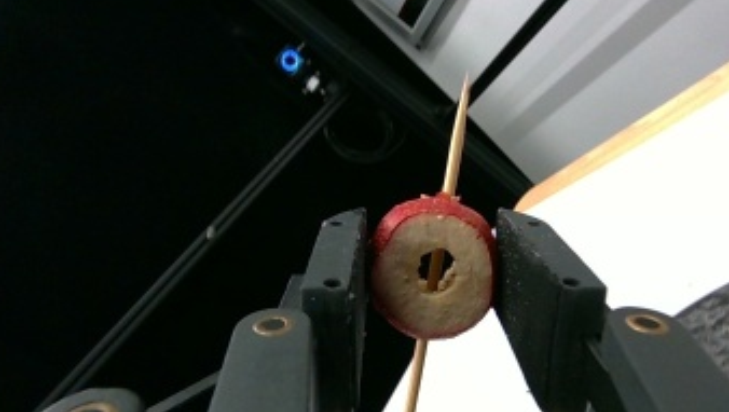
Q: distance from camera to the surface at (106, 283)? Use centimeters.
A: 112.1 cm.
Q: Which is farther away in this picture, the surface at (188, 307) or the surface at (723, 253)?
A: The surface at (188, 307).
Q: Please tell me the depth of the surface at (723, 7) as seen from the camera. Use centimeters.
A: 109.9 cm.
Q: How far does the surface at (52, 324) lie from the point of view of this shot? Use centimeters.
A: 105.9 cm.
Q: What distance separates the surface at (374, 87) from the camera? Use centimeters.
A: 143.8 cm.
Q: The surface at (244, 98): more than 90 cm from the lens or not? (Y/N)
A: Y.
